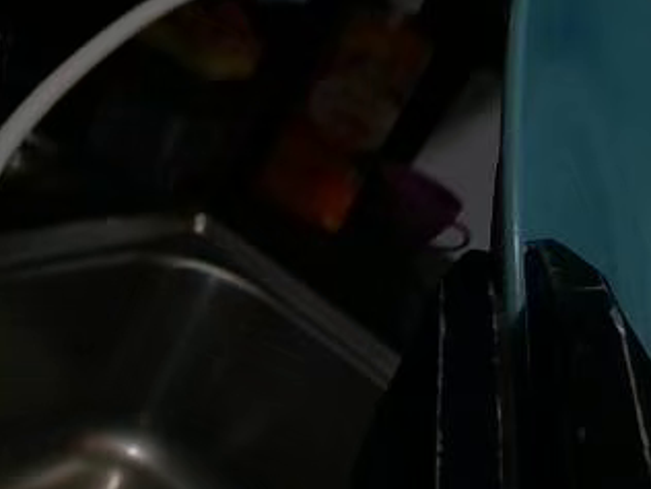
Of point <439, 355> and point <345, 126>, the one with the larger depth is point <345, 126>.
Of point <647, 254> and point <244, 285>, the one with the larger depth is point <244, 285>.
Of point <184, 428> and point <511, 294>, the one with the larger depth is point <184, 428>.
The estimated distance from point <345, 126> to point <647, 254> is 52.2 centimeters.
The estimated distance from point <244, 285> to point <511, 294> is 60.0 centimeters.
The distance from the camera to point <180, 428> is 69.3 centimeters.
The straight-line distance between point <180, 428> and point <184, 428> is 0.3 centimeters.
